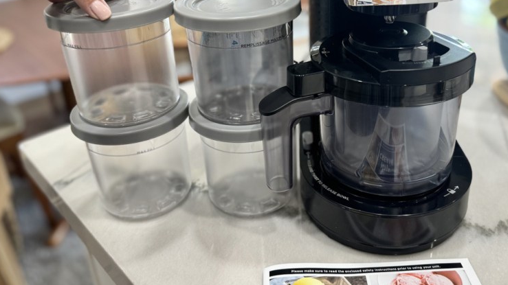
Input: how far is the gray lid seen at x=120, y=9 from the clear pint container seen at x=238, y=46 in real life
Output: about 9.9 cm
